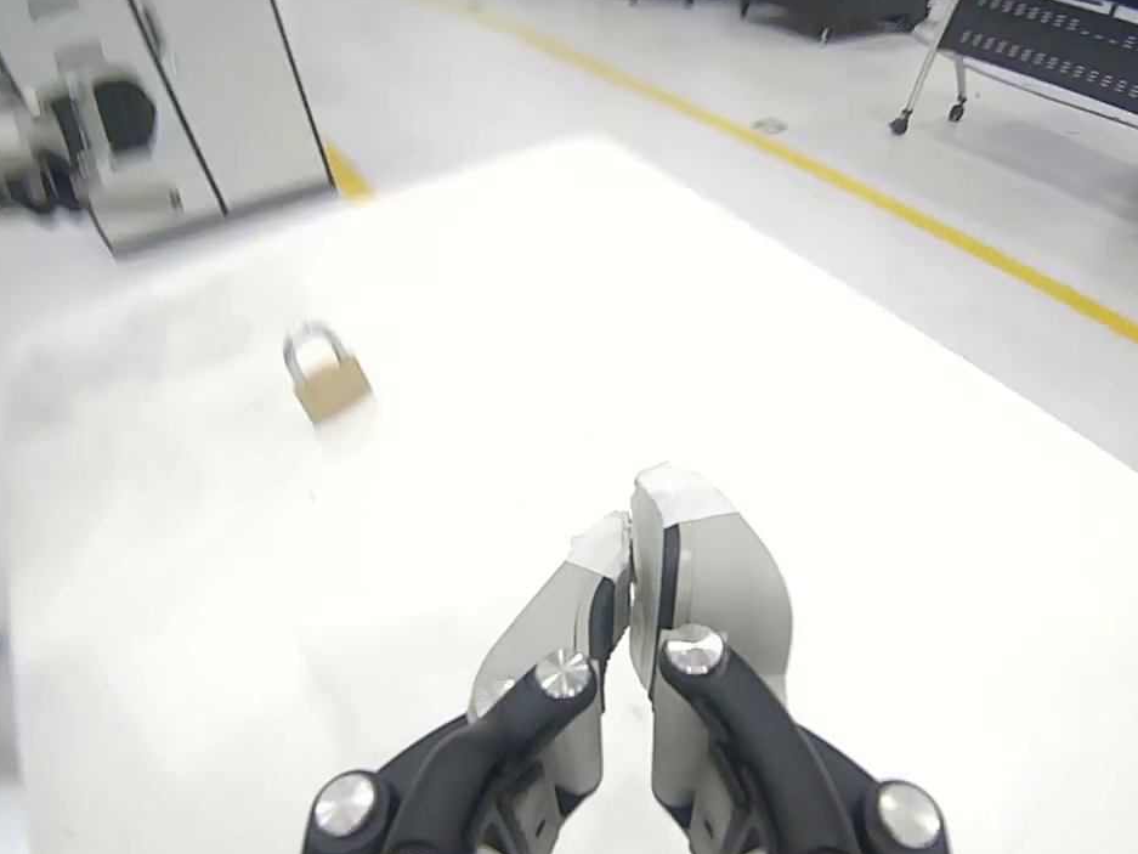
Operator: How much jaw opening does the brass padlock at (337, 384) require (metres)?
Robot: 0.039 m
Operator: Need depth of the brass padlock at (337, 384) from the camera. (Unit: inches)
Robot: 14.5 in
